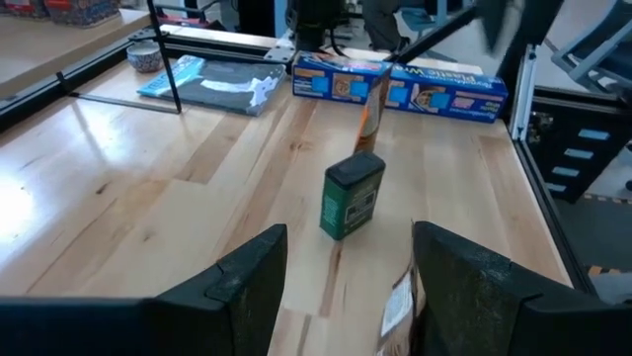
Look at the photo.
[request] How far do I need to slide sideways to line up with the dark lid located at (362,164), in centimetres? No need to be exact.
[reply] 3cm right to line up with the dark lid located at (362,164).
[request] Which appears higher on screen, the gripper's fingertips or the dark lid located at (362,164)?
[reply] The dark lid located at (362,164) is higher in the image.
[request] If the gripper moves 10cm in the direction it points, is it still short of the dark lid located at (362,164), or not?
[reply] yes
